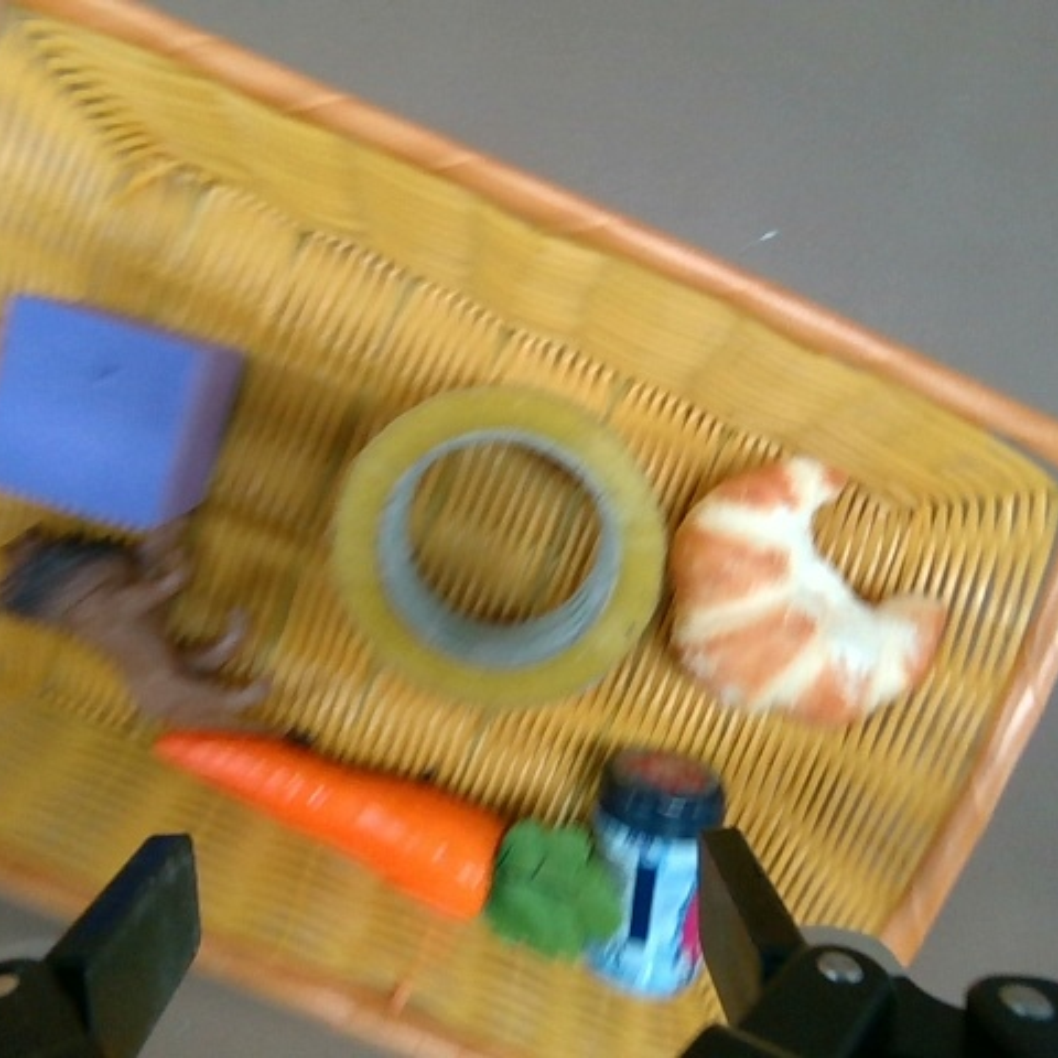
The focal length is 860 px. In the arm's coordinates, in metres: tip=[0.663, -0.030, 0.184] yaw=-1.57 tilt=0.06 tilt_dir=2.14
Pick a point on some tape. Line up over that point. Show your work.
Tape: at (541, 660)
Spot straight below the gripper: (494, 633)
Offset right in the image ≈ 0.017 m
Offset up in the image ≈ -0.004 m
Image right, in the arm's axes = (cos(yaw), sin(yaw)) = (cos(-1.57), sin(-1.57)) = (0.001, -1.000)
Image up, in the arm's axes = (-sin(yaw), cos(yaw)) = (1.000, 0.001)
Move = offset right · image right + offset up · image up = 0.017 · (0.001, -1.000) + (-0.004) · (1.000, 0.001) = (-0.004, -0.017) m
Target = tip + move = (0.663, -0.030) + (-0.004, -0.017) = (0.659, -0.047) m
Distance to move = √((-0.004)² + (-0.017)²) = 0.017 m
Lined up before the move (within 0.02 m)? 0.017 < 0.02, so yes
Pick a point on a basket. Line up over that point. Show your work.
Basket: at (91, 153)
Spot straight below the gripper: (494, 633)
Offset right in the image ≈ -0.137 m
Offset up in the image ≈ 0.172 m
Image right, in the arm's axes = (cos(yaw), sin(yaw)) = (cos(-1.57), sin(-1.57)) = (0.001, -1.000)
Image up, in the arm's axes = (-sin(yaw), cos(yaw)) = (1.000, 0.001)
Move = offset right · image right + offset up · image up = -0.137 · (0.001, -1.000) + 0.172 · (1.000, 0.001) = (0.172, 0.137) m
Target = tip + move = (0.663, -0.030) + (0.172, 0.137) = (0.835, 0.107) m
Distance to move = √(0.172² + 0.137²) = 0.220 m
Lined up before the move (within 0.02 m)? 0.220 ≥ 0.02, so no
